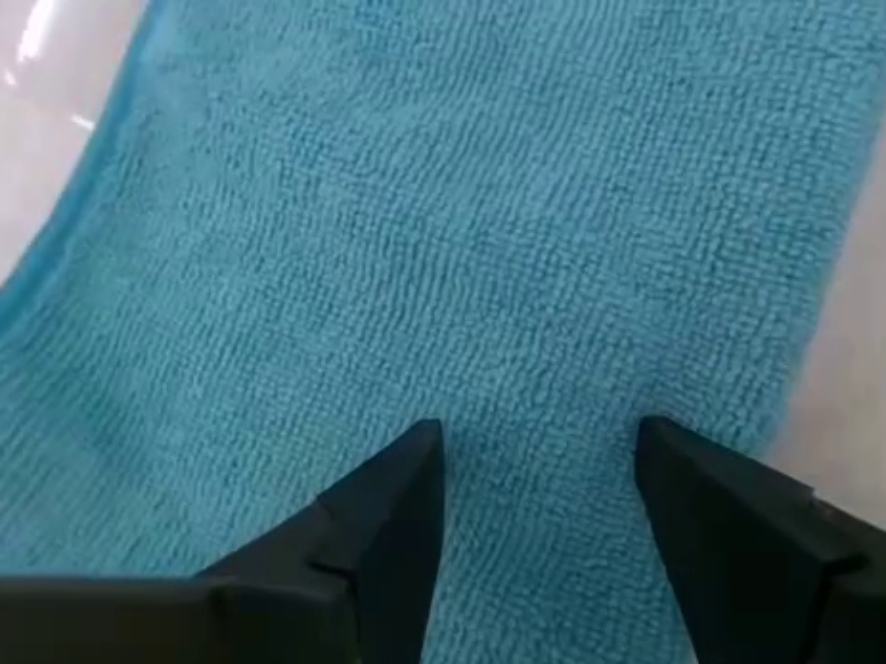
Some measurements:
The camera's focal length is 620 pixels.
Which direction along each gripper axis, and how far, to get the fingertips on the towel seen at [464, 211]? (in inches)

left: 0.6 / up: 1.5 / forward: 1.2

